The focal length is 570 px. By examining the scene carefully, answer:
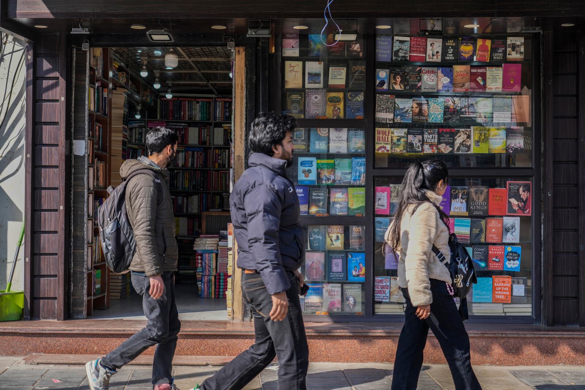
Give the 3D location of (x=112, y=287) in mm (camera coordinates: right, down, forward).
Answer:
(-2295, 1181, 7207)

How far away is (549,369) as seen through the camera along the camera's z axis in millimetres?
5113

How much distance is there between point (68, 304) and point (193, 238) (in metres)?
4.39

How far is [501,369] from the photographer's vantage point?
5.11 meters

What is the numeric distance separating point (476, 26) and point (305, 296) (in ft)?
9.99

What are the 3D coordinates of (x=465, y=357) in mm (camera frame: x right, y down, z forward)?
(1090, 1027, 3576)

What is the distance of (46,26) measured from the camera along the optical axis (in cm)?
522

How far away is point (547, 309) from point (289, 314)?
3272mm

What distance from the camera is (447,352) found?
3623 mm

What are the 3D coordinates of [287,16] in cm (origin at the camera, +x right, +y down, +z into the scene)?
(-5, -157, 497)

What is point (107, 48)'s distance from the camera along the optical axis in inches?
261

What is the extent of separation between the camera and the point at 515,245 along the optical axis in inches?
221

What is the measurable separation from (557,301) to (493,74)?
90.1 inches

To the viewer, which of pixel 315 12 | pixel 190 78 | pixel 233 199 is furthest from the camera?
pixel 190 78

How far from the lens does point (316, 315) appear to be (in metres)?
5.57

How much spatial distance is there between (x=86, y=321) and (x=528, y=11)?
4905 millimetres

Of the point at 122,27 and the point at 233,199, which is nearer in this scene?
the point at 233,199

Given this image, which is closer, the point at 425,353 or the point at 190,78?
the point at 425,353

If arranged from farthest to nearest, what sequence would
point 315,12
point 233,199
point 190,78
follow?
point 190,78 → point 315,12 → point 233,199

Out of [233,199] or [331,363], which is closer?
[233,199]

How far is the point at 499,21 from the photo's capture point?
507 cm

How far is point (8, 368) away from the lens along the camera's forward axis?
4.87m

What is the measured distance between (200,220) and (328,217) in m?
4.92
